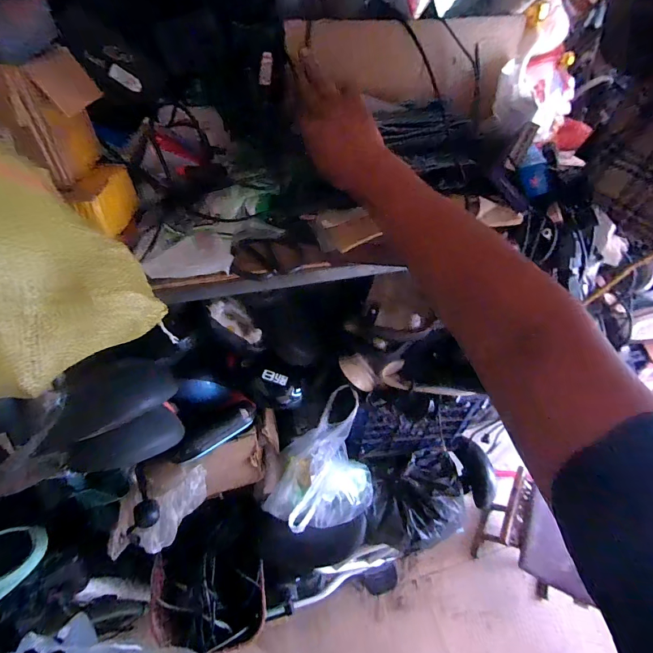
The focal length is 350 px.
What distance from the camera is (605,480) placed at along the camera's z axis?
210mm

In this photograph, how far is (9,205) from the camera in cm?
23.5

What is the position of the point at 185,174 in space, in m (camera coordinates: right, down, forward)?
(-0.208, -0.223, 0.510)

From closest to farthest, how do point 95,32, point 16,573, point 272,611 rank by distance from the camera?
point 95,32
point 16,573
point 272,611

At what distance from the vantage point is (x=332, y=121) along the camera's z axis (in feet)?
1.366

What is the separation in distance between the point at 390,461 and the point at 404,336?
403 millimetres

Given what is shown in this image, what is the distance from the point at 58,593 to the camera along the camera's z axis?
660 millimetres

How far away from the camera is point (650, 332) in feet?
3.489

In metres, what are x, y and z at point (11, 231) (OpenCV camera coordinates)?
(-0.215, -0.065, 0.235)

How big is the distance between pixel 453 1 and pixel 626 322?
99.2 cm

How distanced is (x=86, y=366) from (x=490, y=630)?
1500 millimetres

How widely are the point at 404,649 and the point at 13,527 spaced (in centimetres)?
131.0

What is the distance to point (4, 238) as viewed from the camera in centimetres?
23.2

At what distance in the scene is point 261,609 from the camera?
846 mm

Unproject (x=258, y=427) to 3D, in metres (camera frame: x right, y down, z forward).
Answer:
(-0.147, 0.218, 0.753)

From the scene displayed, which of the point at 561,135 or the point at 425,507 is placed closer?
the point at 561,135

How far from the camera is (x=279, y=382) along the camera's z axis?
68.2 centimetres

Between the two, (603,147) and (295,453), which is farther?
(295,453)

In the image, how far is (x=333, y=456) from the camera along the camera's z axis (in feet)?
2.495

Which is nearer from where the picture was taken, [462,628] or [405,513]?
[405,513]

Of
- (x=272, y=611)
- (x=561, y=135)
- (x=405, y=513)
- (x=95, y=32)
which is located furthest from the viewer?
(x=272, y=611)

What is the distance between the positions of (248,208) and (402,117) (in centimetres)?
26.1

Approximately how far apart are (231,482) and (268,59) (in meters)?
0.780
